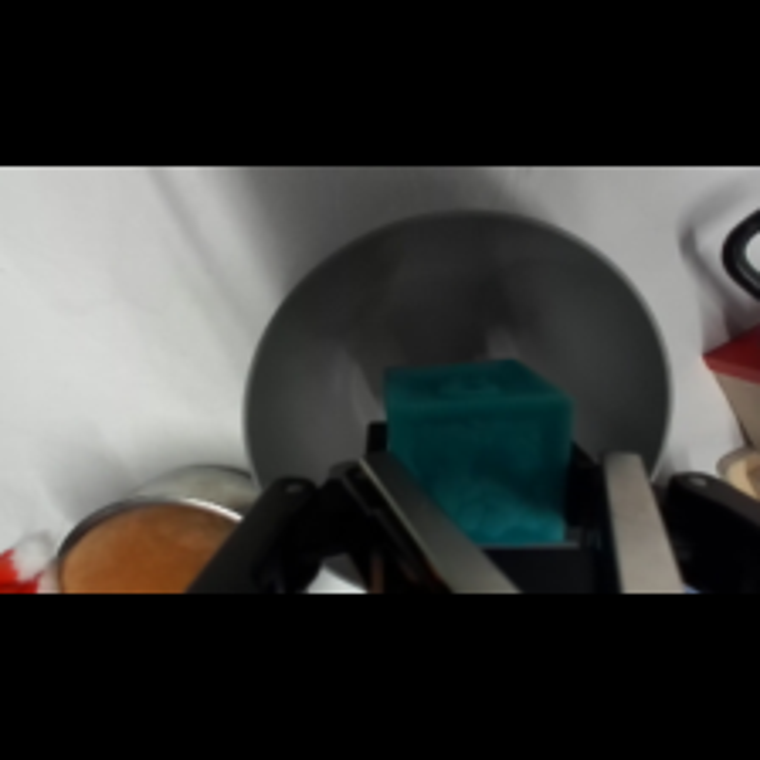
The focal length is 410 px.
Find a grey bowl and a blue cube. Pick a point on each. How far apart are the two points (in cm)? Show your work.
Grey bowl: pixel (324, 340), depth ≈ 19.2 cm
Blue cube: pixel (476, 432), depth ≈ 11.8 cm
Difference across the image ≈ 6.4 cm
Depth difference = 19.2 - 11.8 = 7.4 cm
Total distance = √(difference across the image² + depth difference²) = √(6.4² + 7.4²) = 9.8 cm
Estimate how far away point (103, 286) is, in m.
0.208
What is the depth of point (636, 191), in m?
0.192
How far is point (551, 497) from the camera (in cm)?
12.2
